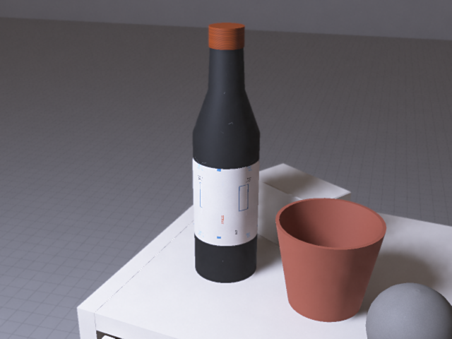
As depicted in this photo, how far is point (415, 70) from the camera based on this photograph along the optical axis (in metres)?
2.592

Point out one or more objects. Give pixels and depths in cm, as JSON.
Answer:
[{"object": "bottle", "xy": [226, 164], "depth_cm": 50.6}]

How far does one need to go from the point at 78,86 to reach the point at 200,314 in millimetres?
1948

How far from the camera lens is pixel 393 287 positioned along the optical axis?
0.439m

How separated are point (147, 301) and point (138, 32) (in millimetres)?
3046

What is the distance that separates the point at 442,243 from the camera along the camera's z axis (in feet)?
2.042

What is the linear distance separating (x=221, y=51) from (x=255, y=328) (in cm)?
22.9

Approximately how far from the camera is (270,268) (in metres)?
0.577

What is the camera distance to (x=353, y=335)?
48.5 centimetres

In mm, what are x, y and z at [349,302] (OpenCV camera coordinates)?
(103, 110, 492)

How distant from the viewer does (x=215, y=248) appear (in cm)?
54.0

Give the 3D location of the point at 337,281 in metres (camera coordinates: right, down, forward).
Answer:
(0.089, 0.089, 0.475)

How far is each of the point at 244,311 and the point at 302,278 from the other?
64mm

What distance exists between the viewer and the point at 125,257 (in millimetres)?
1157

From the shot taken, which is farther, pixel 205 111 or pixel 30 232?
pixel 30 232

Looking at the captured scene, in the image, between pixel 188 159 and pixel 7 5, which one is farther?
pixel 7 5

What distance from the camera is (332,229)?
543mm

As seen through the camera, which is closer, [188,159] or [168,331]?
[168,331]
